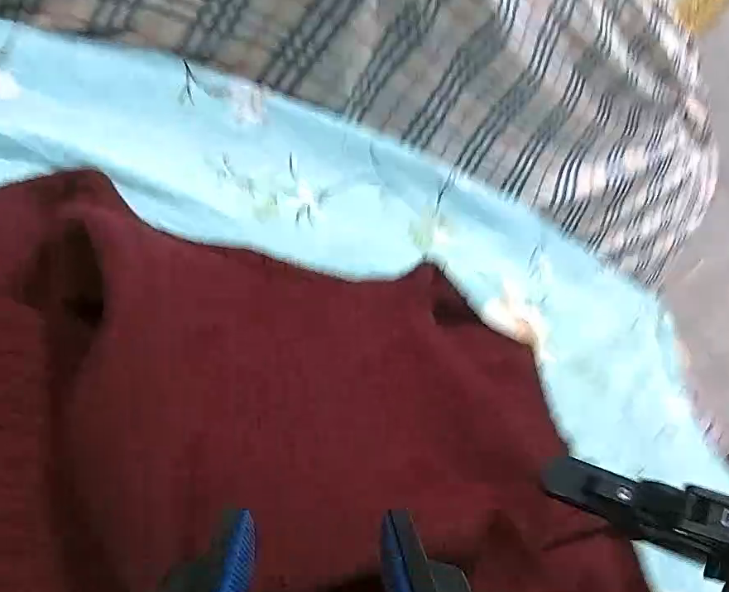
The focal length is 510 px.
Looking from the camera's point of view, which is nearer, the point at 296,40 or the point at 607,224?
the point at 296,40

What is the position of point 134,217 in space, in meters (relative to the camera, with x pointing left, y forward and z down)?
(0.107, 0.222, -0.041)

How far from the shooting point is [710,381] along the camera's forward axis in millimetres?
1635

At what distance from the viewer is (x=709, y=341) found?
1.585 meters

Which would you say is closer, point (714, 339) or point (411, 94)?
point (411, 94)

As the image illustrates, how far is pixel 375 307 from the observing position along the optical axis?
12.34 inches

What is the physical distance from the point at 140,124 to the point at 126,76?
0.048 m

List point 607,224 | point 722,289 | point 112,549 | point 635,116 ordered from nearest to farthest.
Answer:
point 112,549
point 635,116
point 607,224
point 722,289

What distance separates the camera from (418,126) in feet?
1.563

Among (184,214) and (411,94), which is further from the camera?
(411,94)

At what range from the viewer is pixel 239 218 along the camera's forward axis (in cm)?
30.6

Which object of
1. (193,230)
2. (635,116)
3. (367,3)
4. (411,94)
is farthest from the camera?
(635,116)

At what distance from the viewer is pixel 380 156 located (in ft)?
1.438

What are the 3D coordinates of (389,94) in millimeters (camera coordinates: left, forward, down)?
(-25, 443, -186)

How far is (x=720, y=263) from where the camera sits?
137.6cm

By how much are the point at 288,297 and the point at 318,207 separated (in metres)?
0.120

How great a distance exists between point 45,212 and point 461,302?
292mm

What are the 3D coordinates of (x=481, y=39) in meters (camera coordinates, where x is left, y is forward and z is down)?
(-0.113, 0.433, -0.247)

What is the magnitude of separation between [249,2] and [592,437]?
45.9 cm

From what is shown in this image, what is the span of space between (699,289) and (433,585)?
1.788 metres

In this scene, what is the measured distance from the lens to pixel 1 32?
251 mm

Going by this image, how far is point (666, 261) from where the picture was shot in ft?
2.699

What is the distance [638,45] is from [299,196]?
508 mm
